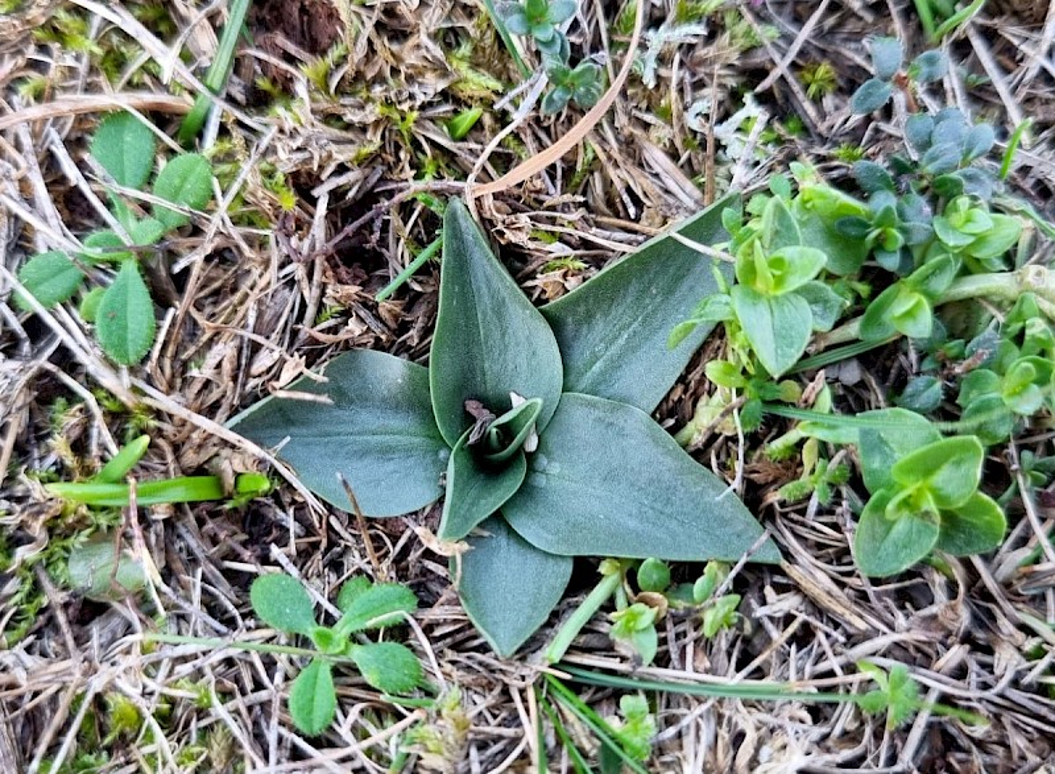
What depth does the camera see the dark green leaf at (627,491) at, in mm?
approximately 120 mm
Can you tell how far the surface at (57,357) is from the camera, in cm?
approximately 12.7 cm
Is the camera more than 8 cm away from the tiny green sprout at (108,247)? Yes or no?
yes
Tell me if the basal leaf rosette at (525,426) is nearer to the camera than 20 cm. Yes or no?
yes
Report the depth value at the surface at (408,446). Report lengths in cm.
approximately 12.6 cm
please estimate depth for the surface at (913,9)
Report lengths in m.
approximately 0.126 m
